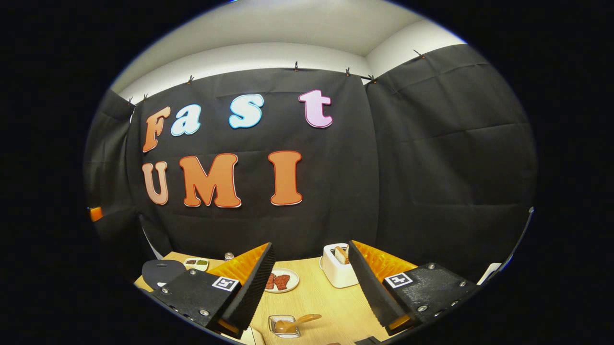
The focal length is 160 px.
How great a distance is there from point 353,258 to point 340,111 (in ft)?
2.969

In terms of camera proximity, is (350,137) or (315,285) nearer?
(315,285)

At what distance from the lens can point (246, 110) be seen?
719mm

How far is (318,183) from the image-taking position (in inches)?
31.79

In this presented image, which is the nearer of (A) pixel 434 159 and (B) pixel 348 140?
(A) pixel 434 159

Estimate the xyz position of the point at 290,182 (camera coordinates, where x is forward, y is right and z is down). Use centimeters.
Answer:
(77.8, -8.7, 3.3)

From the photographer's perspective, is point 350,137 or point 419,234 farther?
point 350,137

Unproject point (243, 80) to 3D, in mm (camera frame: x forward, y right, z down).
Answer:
(701, -393, -668)

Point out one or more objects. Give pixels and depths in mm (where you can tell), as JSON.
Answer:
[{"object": "white plate", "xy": [294, 281], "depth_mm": 536}, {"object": "rice cooker", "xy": [160, 272]}, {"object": "divided tray", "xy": [196, 263], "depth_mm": 572}, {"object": "small clear dish", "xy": [283, 325]}, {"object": "white chopstick holder", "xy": [337, 271], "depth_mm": 444}]

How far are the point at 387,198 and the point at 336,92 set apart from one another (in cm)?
80.7

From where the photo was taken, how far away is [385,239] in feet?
2.572

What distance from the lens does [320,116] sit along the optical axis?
80.2cm

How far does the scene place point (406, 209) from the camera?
68.0 centimetres

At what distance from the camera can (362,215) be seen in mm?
856

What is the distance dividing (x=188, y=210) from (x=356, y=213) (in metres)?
0.999

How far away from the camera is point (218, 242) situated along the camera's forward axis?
0.706 m

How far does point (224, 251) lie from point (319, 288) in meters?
0.596

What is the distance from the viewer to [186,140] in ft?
2.126
